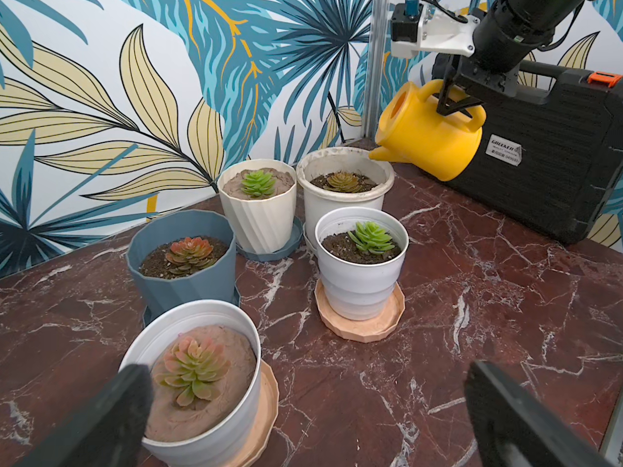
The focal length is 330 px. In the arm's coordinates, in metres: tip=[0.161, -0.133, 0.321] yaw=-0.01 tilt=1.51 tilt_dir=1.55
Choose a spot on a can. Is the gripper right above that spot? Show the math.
Can: at (429, 133)
Where the gripper would land: below the picture
Error right in the picture ≈ 0.171 m
Error up in the picture ≈ 0.369 m
Picture right, in the arm's axes = (cos(yaw), sin(yaw)) = (cos(-0.01), sin(-0.01)) = (1.000, -0.010)
Picture up, in the arm's axes = (-sin(yaw), cos(yaw)) = (0.010, 1.000)
Move = error right × picture right + error up × picture up = 0.171 × (1.000, -0.010) + 0.369 × (0.010, 1.000) = (0.175, 0.367) m
New position = tip + move = (0.161, -0.133) + (0.175, 0.367) = (0.336, 0.234) m
Distance to move = √(0.175² + 0.367²) = 0.407 m
Lined up (within 0.02 m)? 0.407 ≥ 0.02, so no
